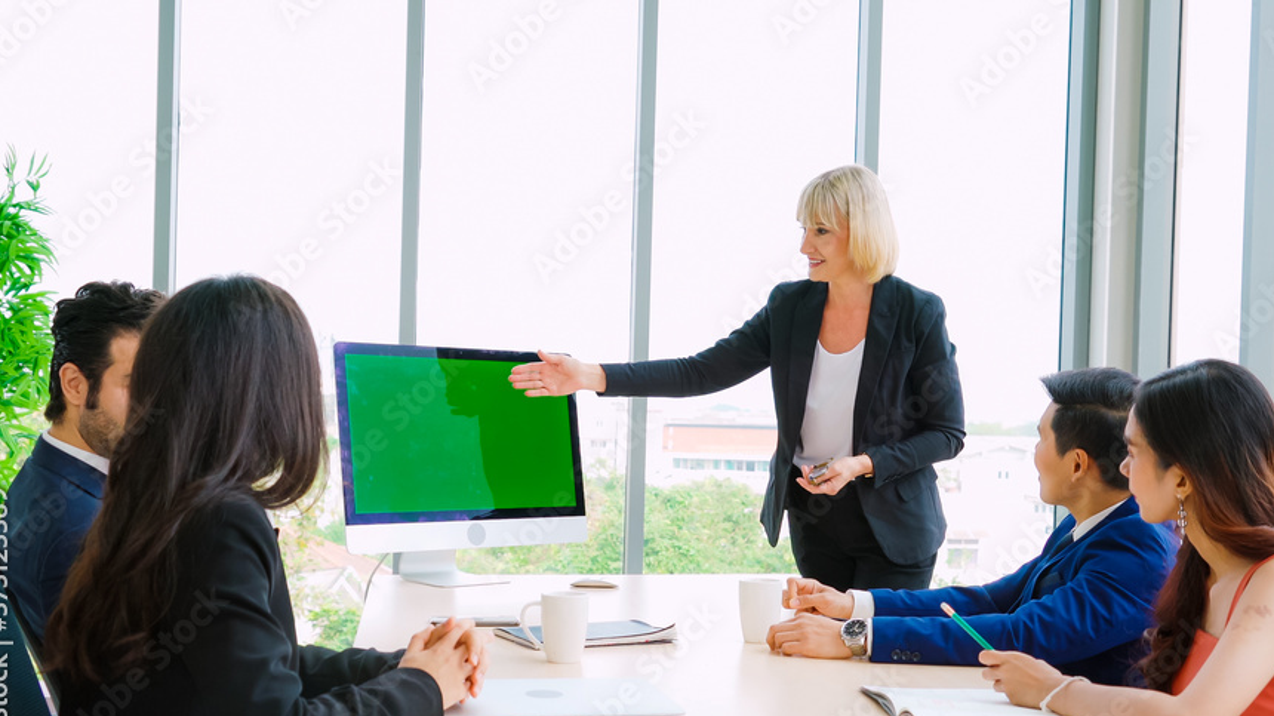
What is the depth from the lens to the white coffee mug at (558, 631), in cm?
153.9
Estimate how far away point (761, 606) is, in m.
1.725
